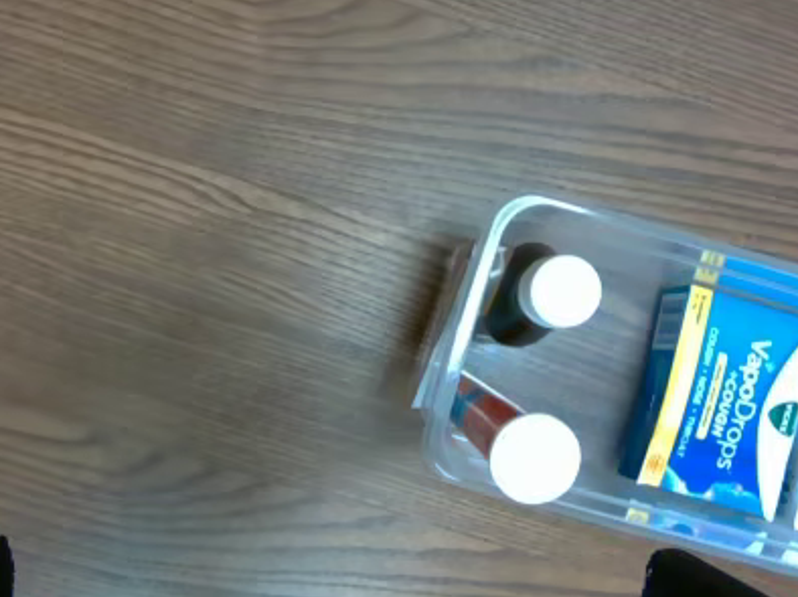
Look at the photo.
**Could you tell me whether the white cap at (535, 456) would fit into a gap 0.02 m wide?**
No.

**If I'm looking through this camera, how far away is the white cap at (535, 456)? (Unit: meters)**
Around 0.245 m.

